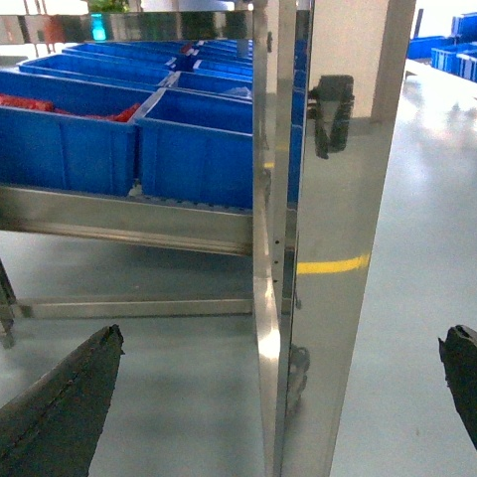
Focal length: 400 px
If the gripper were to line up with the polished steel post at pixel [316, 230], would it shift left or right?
Right.
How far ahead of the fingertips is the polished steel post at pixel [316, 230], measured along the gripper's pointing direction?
Approximately 9.0 cm.
